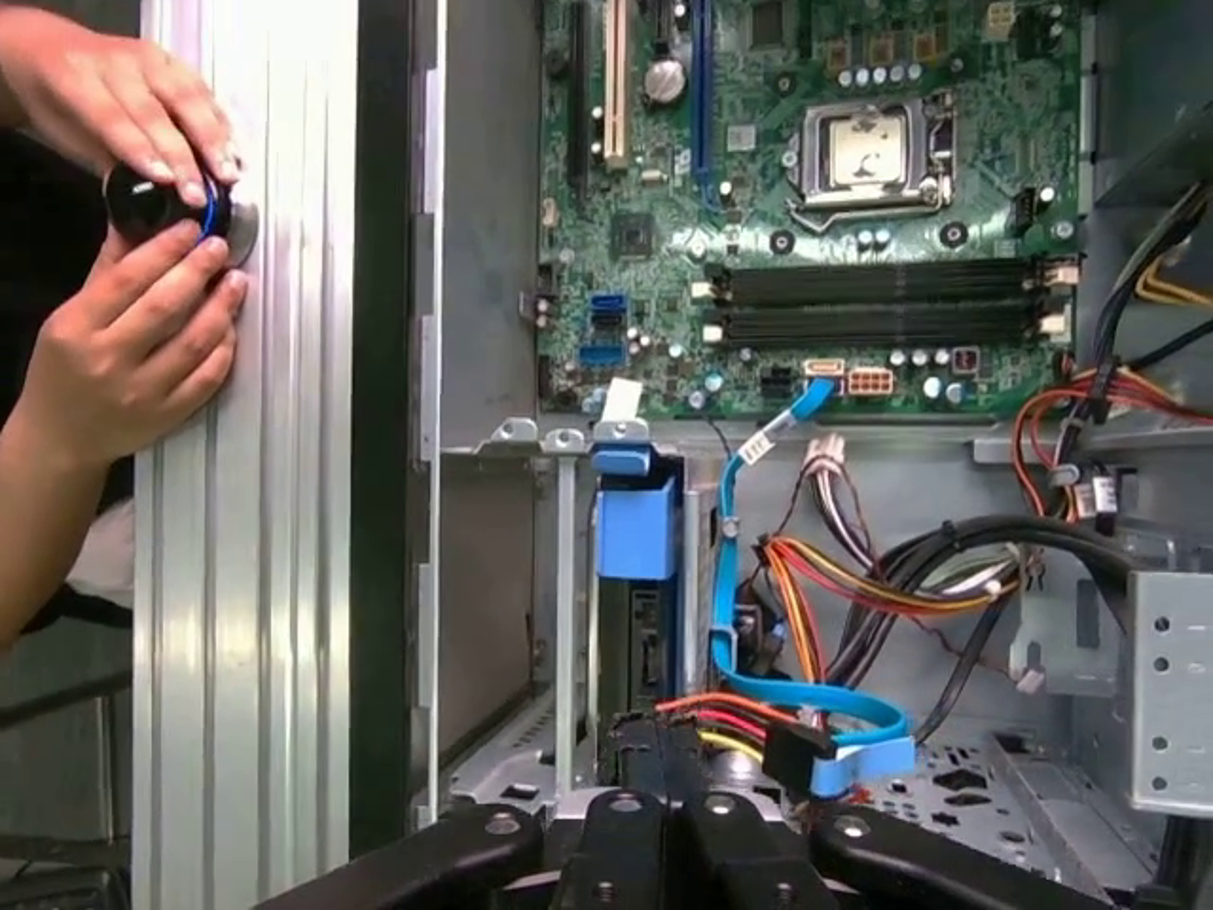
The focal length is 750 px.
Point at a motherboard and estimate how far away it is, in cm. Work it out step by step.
Pixel: (798, 190)
Endpoints: (541, 210), (1077, 210)
Size in pixels = 1077 - 541 = 536 px
Physical size: about 24.6 cm
Depth = focal length * physical size / size in pixels = 750 * 24.6 / 536 = 34.4 cm
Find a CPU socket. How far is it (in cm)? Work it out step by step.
Pixel: (865, 160)
Endpoints: (787, 172), (954, 154)
Size in pixels = sqrt((954 - 787)^2 + (172 - 154)^2) = 168 px
Physical size: about 7.4 cm
Depth = focal length * physical size / size in pixels = 750 * 7.4 / 168 = 33.0 cm
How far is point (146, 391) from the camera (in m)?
0.422
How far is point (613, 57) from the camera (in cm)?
36.3
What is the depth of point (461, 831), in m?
0.106
